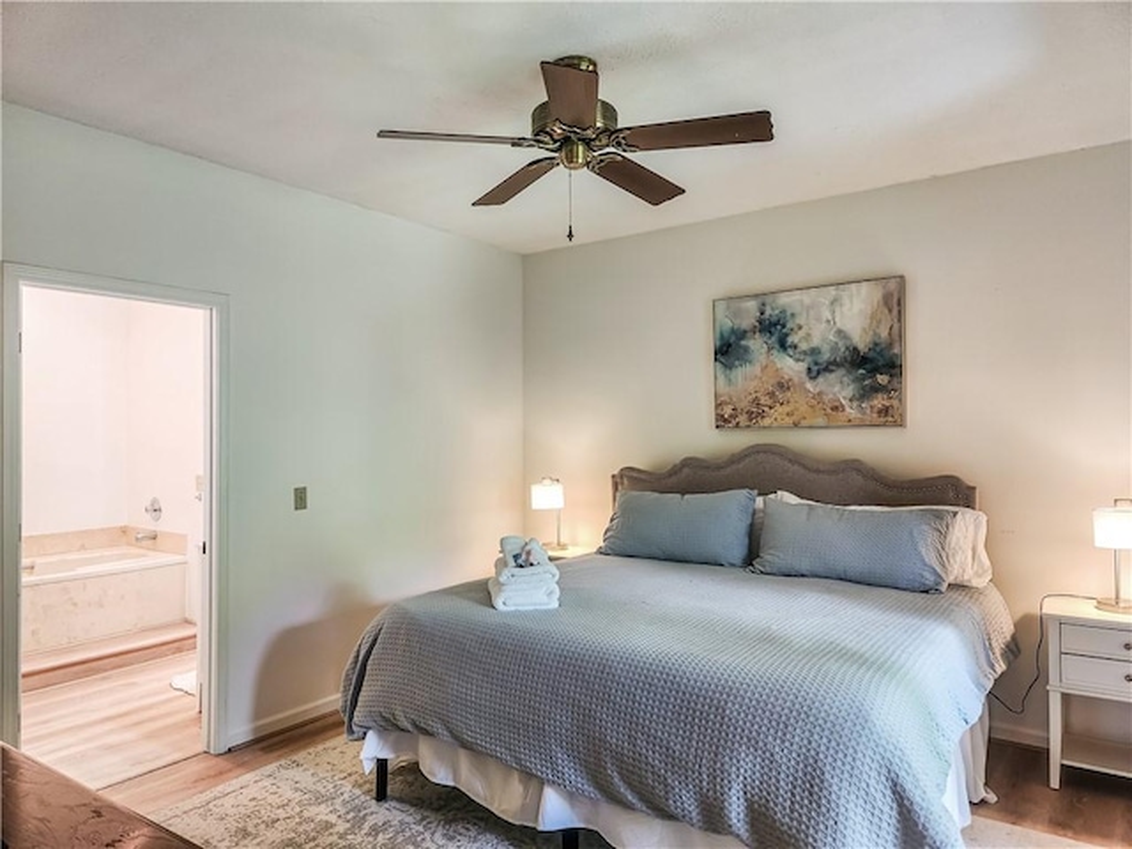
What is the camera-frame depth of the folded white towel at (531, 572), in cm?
262.7
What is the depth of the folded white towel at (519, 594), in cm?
256.6
